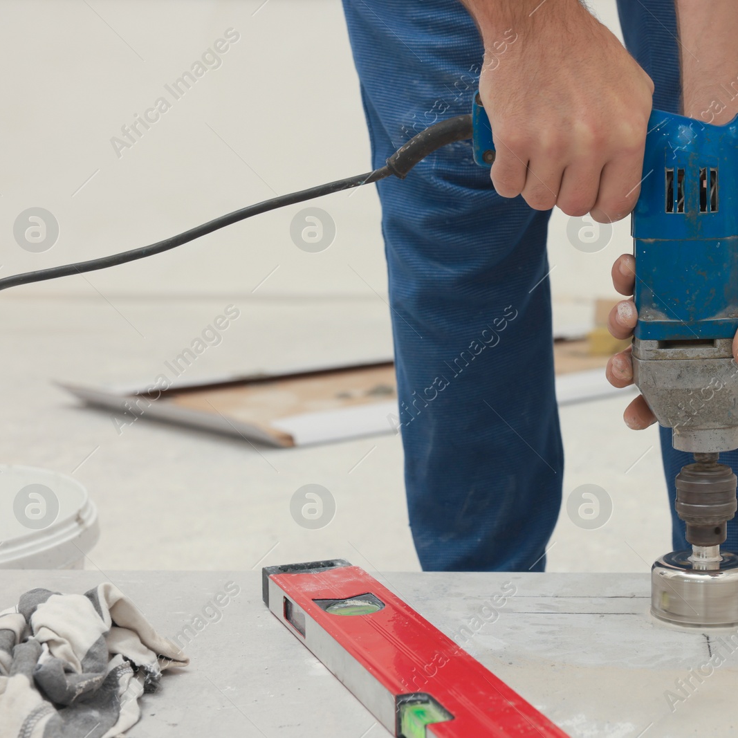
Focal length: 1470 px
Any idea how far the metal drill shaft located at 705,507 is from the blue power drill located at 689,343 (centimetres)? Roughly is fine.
11 cm
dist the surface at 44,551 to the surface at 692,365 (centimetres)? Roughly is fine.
56 cm
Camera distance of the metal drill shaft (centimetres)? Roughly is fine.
97 cm
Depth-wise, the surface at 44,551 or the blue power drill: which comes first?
The blue power drill
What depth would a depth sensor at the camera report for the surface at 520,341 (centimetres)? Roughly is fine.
131 cm
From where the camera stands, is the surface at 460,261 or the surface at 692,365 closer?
The surface at 692,365
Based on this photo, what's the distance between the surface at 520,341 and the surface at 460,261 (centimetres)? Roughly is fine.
11 cm
